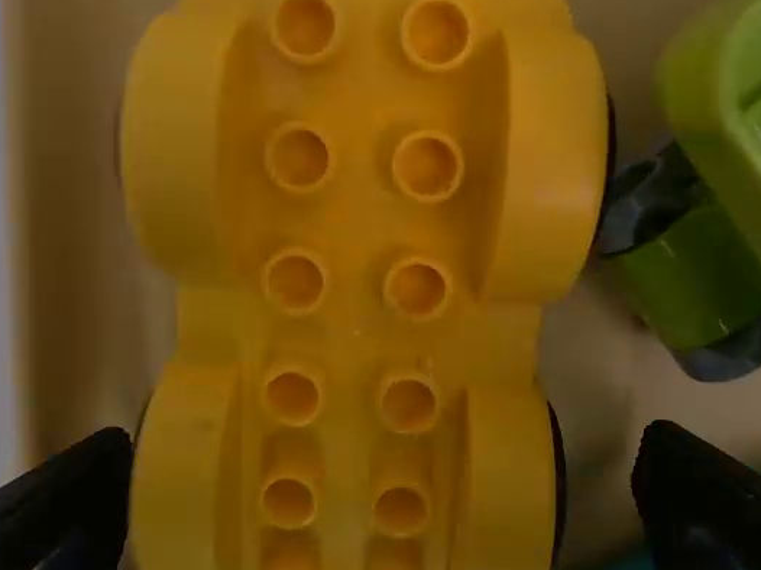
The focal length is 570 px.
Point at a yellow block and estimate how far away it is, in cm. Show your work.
Position in the image: (363, 152)
Edges: (177, 279), (575, 279)
Size in pixels = 575 - 177 = 398 px
Physical size ≈ 4.8 cm
Distance from the camera = focal length * physical size / size in pixels = 570 * 4.8 / 398 = 6.9 cm
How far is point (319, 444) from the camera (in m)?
0.075
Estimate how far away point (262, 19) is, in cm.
6.5
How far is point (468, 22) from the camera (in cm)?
6.2
